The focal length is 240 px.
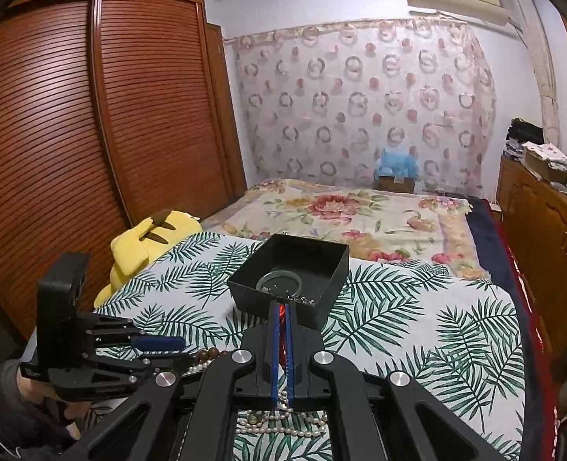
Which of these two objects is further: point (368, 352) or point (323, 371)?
point (368, 352)

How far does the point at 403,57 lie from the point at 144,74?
1824 millimetres

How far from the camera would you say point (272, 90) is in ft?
6.536

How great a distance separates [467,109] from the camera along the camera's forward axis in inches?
53.04

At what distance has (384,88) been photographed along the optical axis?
5.323 feet

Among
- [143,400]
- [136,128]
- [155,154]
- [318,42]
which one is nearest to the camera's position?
[143,400]

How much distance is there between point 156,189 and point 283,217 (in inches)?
25.09

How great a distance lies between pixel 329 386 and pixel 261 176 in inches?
99.55

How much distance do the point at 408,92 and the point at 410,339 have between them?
201.1 cm

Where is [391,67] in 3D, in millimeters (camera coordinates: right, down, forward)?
(863, -1338, 1504)

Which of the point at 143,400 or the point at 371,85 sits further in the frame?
the point at 371,85

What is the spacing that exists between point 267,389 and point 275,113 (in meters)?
2.338

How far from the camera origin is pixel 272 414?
19.3 cm

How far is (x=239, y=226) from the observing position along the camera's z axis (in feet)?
3.704

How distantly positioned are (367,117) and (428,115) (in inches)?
20.90

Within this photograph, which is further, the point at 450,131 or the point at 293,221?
the point at 450,131

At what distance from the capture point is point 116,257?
2.056 feet

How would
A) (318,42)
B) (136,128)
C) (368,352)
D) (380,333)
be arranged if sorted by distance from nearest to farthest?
(368,352)
(380,333)
(136,128)
(318,42)

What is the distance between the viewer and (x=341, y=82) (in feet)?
5.701

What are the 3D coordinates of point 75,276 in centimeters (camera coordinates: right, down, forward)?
(-17.0, 3.3, 14.2)

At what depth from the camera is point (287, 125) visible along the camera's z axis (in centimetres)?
212.3

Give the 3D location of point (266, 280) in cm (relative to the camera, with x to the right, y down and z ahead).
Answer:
(-2.7, 7.8, 37.7)

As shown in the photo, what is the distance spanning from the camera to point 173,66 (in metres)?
0.940
